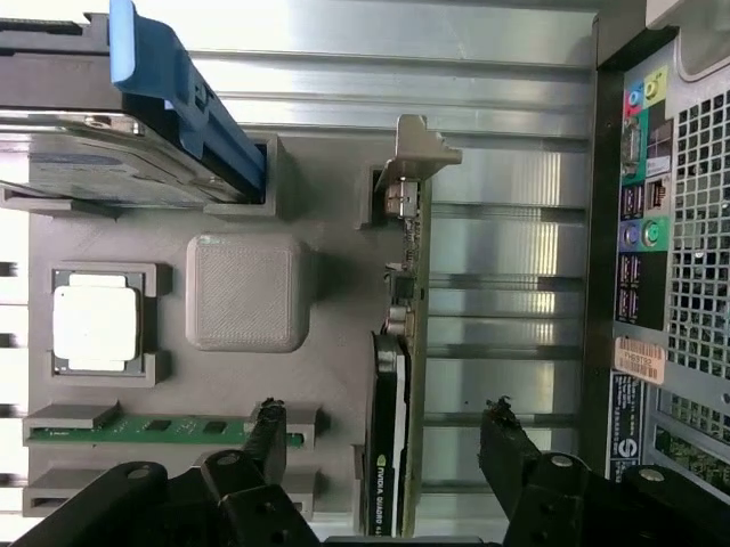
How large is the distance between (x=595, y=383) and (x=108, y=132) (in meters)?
0.249

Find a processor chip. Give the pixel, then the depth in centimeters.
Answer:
[97,323], 22.8 centimeters

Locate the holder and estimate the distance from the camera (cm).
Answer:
(343, 204), 24.7 cm

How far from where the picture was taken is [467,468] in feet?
0.849

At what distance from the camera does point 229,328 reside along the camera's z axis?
0.106 metres

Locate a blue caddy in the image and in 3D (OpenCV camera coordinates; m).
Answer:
[183, 98], at (-0.042, -0.042, 0.105)

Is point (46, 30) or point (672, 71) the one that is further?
point (672, 71)

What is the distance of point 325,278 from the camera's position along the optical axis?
0.248m

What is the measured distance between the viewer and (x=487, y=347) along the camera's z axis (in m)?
0.257

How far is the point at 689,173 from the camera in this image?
0.189 metres

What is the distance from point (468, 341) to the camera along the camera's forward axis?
0.843 ft

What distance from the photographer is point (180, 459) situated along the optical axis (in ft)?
0.795

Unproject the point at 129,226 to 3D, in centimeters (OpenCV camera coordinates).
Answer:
(-12.7, -2.8, 24.1)

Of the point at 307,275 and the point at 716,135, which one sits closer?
the point at 307,275

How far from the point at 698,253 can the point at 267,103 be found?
0.221m

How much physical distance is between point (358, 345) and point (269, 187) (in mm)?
99

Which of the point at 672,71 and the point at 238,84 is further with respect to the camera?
the point at 238,84

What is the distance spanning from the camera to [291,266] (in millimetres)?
107

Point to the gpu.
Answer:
(398,342)

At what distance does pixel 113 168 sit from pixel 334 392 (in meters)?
0.160

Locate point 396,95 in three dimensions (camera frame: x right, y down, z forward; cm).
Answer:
(1.8, -10.3, 25.1)

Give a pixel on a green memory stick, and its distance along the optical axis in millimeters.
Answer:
(149, 430), 230 millimeters
